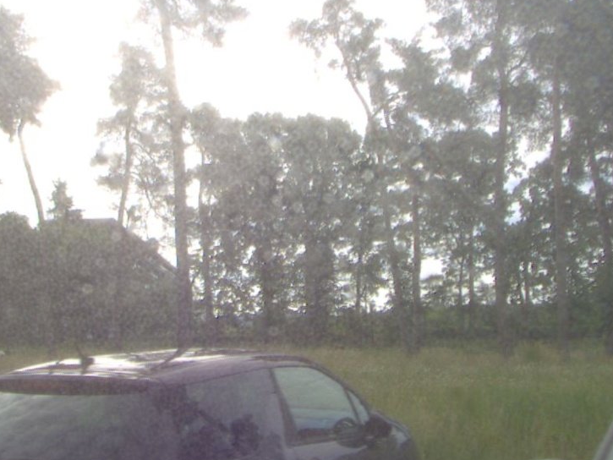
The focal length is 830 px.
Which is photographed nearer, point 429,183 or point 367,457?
point 367,457

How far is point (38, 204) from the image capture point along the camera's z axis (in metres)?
43.5

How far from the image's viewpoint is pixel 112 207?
202 ft

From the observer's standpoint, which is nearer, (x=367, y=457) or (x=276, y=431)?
(x=276, y=431)

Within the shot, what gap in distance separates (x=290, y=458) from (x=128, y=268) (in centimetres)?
5609

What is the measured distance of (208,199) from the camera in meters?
54.6

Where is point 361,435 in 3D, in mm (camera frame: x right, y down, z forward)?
(307, 1129, 4740)

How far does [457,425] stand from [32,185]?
126ft

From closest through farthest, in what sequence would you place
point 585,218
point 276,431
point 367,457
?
1. point 276,431
2. point 367,457
3. point 585,218

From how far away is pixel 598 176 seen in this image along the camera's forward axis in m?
50.0

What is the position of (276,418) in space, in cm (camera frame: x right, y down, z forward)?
(-15, 86, 392)

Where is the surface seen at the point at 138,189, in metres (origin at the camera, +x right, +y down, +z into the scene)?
(-12.69, -2.93, 62.00)

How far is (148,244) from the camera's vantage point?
61107 millimetres

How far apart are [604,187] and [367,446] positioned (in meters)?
49.8

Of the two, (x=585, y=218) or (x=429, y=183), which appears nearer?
(x=585, y=218)

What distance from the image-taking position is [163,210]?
60832mm

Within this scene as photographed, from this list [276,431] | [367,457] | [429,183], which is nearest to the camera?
[276,431]

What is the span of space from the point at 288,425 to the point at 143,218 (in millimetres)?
57009

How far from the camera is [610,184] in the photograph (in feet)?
170

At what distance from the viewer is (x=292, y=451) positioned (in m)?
3.94

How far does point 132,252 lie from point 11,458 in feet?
184

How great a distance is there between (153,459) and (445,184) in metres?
55.4

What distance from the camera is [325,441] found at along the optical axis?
446 centimetres
